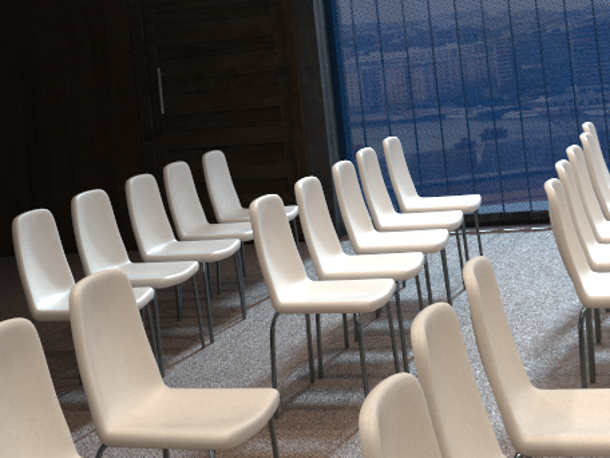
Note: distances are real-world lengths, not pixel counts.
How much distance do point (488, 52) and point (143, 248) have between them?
352 centimetres

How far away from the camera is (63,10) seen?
9.64 metres

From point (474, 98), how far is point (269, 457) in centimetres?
486

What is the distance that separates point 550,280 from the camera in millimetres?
7223

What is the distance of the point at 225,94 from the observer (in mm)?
9387

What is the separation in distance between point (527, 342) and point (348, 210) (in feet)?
3.84

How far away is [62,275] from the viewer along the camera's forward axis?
5826 millimetres

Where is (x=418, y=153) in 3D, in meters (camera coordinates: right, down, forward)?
(0.88, -0.59, 9.21)

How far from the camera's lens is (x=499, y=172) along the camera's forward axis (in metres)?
9.05

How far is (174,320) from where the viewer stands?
7181mm

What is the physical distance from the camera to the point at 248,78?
9.34m

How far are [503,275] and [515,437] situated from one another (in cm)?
430

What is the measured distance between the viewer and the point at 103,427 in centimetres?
368

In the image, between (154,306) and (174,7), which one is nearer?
(154,306)

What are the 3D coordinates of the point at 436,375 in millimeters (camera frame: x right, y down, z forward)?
(316, 342, 2945)

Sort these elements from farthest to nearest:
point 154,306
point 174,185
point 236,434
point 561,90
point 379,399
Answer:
point 561,90, point 174,185, point 154,306, point 236,434, point 379,399

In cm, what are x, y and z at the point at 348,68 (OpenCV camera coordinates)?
(35, -126, 927)

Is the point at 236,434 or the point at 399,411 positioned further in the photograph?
the point at 236,434

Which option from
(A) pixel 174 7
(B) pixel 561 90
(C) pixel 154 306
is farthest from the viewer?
(A) pixel 174 7

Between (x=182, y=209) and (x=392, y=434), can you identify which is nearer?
(x=392, y=434)

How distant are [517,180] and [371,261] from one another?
3421mm

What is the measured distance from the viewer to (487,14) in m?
8.85

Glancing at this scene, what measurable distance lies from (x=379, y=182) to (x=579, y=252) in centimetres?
224
